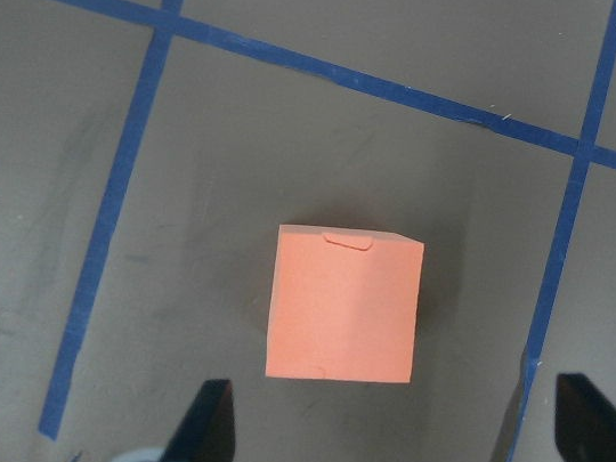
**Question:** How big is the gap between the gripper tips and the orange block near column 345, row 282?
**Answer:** 6.8 cm

